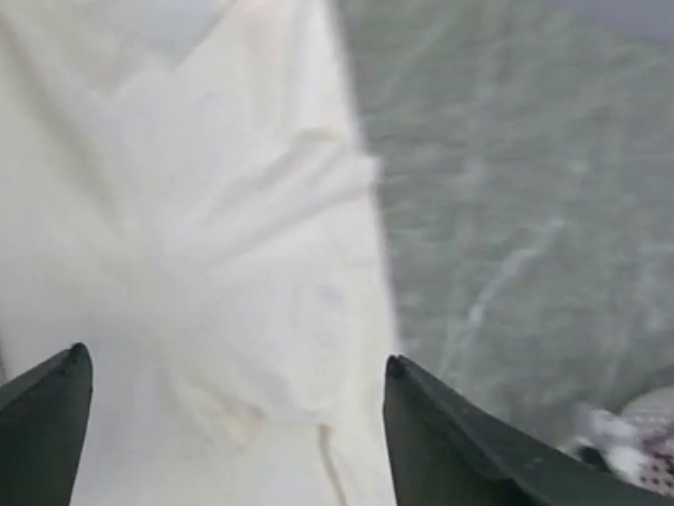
Operator: Which way is the cream t-shirt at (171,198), left or right of the gripper jaws? Answer in JSON.
Robot: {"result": "left"}
Operator: By how much should the gripper move forward to bring its tips level with the cream t-shirt? I need it in cm. Answer in JSON.
Robot: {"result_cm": 20.5}
